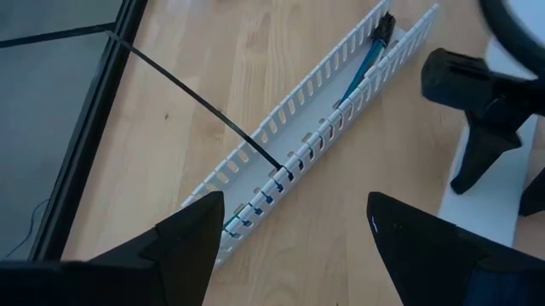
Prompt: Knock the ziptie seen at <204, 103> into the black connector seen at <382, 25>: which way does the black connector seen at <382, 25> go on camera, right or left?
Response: right

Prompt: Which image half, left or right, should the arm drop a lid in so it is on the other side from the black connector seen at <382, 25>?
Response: left

